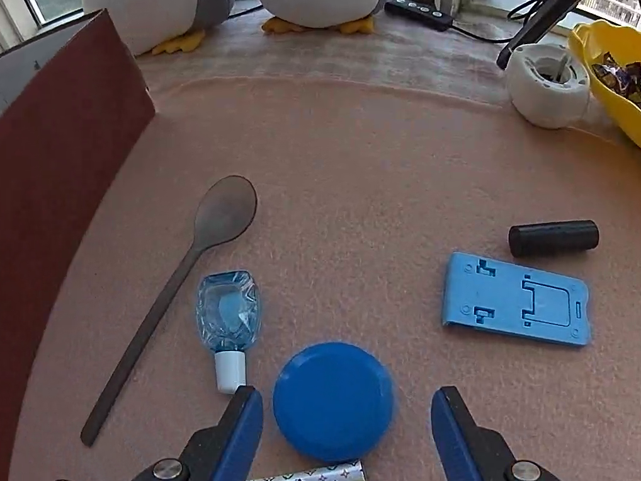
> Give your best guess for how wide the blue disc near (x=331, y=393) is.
about 4.9 cm
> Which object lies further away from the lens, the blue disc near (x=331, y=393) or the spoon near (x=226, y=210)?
the spoon
